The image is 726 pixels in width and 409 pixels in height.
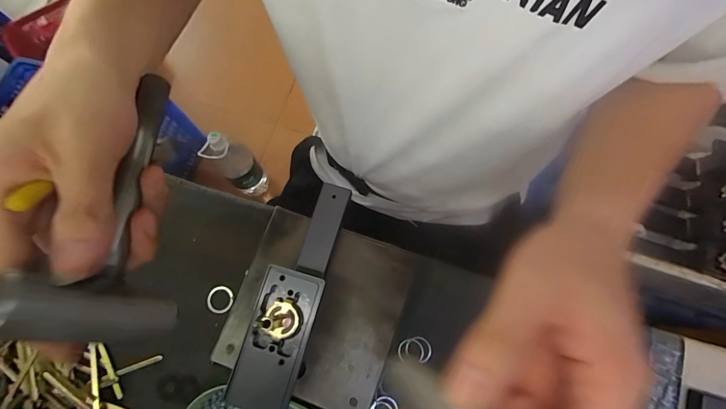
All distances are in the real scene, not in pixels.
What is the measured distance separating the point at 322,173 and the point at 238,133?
0.70 metres

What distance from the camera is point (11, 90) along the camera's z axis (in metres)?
1.04

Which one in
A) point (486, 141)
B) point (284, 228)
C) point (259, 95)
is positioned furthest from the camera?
point (259, 95)

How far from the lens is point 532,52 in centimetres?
23.3

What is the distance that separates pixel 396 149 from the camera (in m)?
0.36

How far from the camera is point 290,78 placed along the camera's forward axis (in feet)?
4.04

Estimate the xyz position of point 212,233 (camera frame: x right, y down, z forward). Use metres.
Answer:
(-0.154, 0.029, 0.365)

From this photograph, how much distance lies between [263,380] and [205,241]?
0.527ft

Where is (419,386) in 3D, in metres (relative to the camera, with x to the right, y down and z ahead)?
(0.027, 0.087, 0.170)

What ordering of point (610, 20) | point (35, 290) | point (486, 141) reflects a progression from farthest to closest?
point (486, 141) > point (610, 20) > point (35, 290)

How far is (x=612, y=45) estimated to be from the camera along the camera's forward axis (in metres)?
0.22

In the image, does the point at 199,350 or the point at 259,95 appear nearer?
the point at 199,350

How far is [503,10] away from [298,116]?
110.7 centimetres

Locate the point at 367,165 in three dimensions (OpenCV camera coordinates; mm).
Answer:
(5, -44, 412)

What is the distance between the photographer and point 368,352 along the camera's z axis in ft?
1.04

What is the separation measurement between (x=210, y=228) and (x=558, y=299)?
12.45 inches

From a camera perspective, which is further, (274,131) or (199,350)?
(274,131)

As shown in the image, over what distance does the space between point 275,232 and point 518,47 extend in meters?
0.25

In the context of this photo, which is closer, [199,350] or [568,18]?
[568,18]

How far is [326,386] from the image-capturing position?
1.014 feet

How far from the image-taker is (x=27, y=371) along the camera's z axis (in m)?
0.33

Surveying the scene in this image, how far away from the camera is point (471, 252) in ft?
1.61

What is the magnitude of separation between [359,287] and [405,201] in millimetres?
159
